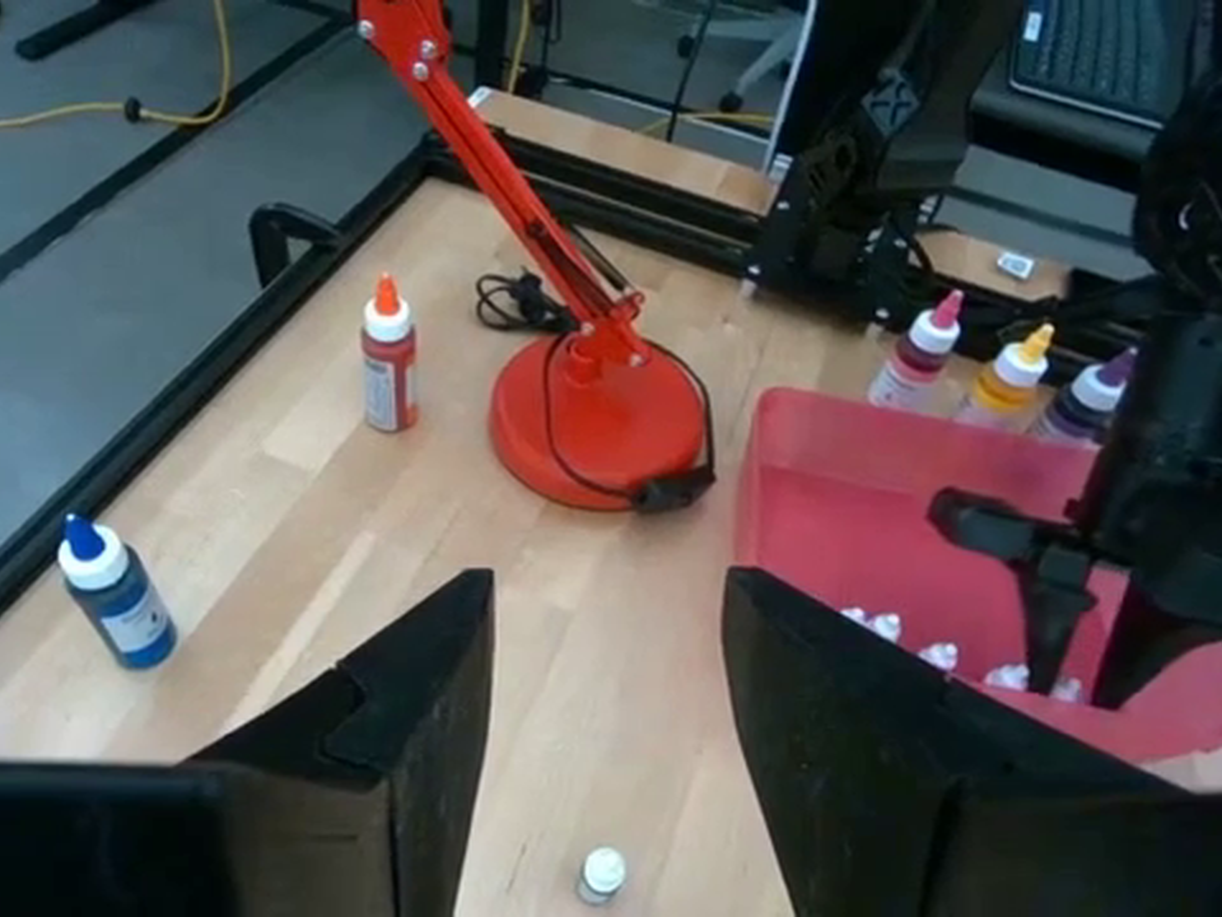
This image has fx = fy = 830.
Please report the distance between the lens and the white cap at pixel (602, 864). Answer in centimeters. Roughly is fine.
Answer: 38
Estimate the small bottle at pixel (110, 587)'s real width, not how big it looks in the image. Answer in centimeters. Roughly is fine.
Answer: 3
Work out how far the white cap at pixel (602, 864) is from the small bottle at pixel (110, 587). Answer in centimeters. Roughly is fine.
Answer: 26
